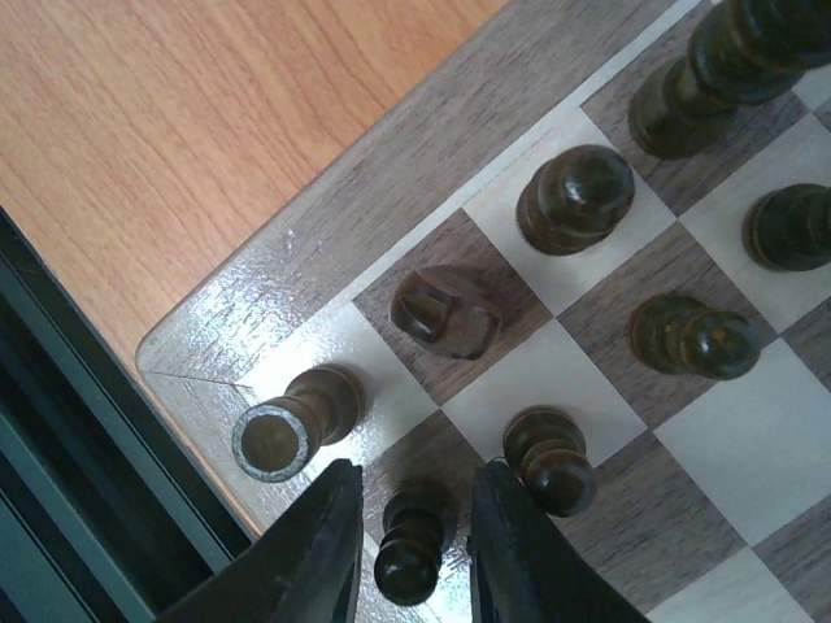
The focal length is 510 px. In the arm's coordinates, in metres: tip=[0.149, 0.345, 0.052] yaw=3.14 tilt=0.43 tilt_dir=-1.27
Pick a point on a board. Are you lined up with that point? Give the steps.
Board: pixel (705, 525)
Spot straight below the gripper: (431, 465)
Gap right in the image ~ 0.055 m
Gap up in the image ~ -0.010 m
Image right, in the arm's axes = (cos(yaw), sin(yaw)) = (cos(3.14), sin(3.14)) = (-1.000, 0.002)
Image up, in the arm's axes = (-sin(yaw), cos(yaw)) = (-0.002, -1.000)
Move = gap right * image right + gap up * image up = 0.055 * (-1.000, 0.002) + (-0.010) * (-0.002, -1.000) = (-0.055, 0.010) m
Target = tip + move = (0.149, 0.345) + (-0.055, 0.010) = (0.094, 0.355) m
Distance to move = sqrt((-0.055)**2 + 0.010**2) = 0.056 m
Lined up (within 0.02 m)? 0.056 >= 0.02, so no
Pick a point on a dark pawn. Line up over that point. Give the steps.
Dark pawn: pixel (543, 444)
Spot straight below the gripper: (431, 465)
Gap right in the image ~ 0.021 m
Gap up in the image ~ 0.011 m
Image right, in the arm's axes = (cos(yaw), sin(yaw)) = (cos(3.14), sin(3.14)) = (-1.000, 0.002)
Image up, in the arm's axes = (-sin(yaw), cos(yaw)) = (-0.002, -1.000)
Move = gap right * image right + gap up * image up = 0.021 * (-1.000, 0.002) + 0.011 * (-0.002, -1.000) = (-0.021, -0.011) m
Target = tip + move = (0.149, 0.345) + (-0.021, -0.011) = (0.128, 0.334) m
Distance to move = sqrt((-0.021)**2 + (-0.011)**2) = 0.024 m
Lined up already (within 0.02 m)? 0.024 >= 0.02, so no
